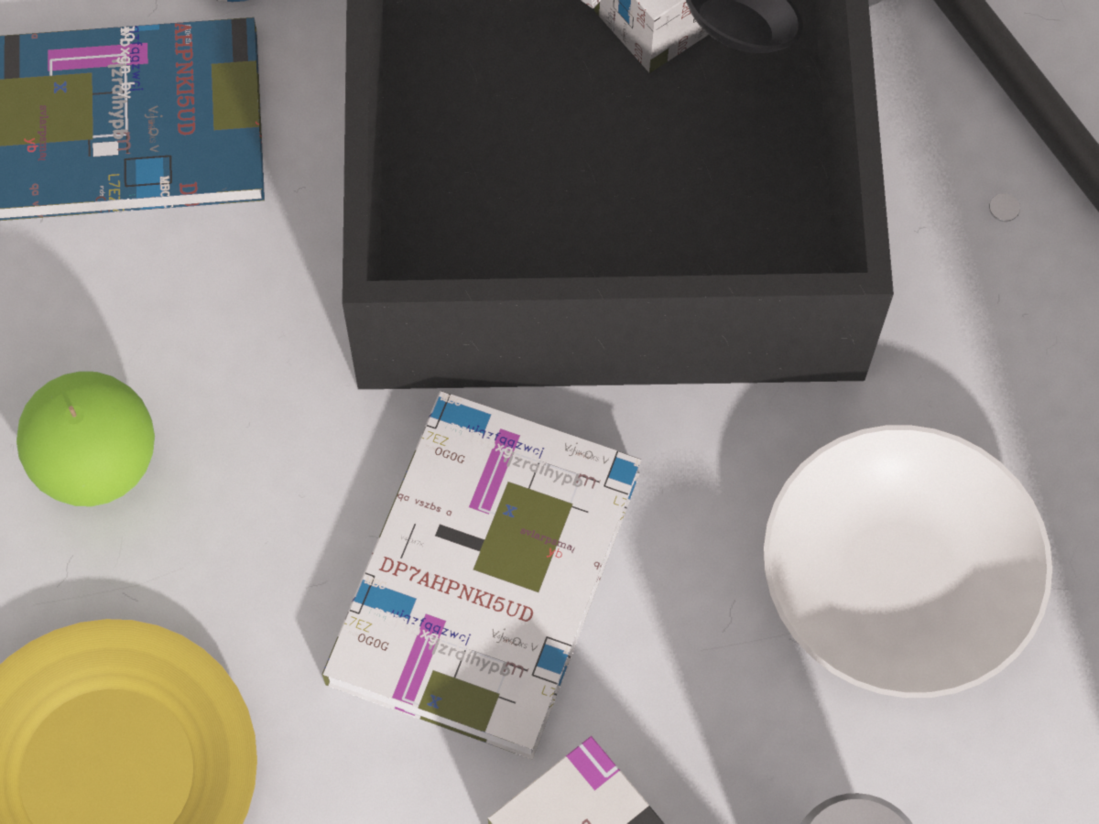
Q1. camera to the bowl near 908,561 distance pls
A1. Estimated at 1.32 meters.

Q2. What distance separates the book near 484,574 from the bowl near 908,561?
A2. Approximately 0.24 meters.

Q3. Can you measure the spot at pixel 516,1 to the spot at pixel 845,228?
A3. Somewhere around 0.27 meters.

